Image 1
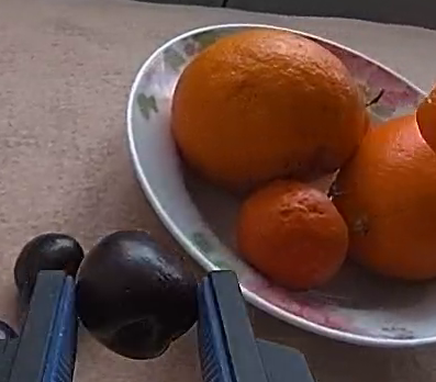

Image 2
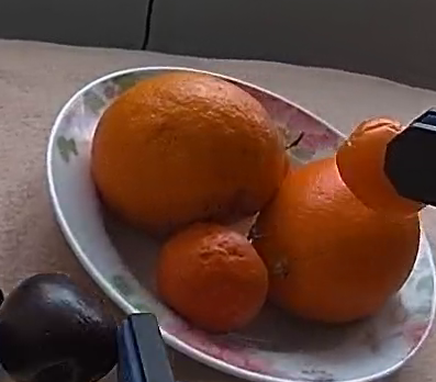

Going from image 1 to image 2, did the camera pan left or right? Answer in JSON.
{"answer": "right"}
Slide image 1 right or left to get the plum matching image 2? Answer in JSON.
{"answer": "left"}
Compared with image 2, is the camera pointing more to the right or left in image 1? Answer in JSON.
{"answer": "left"}
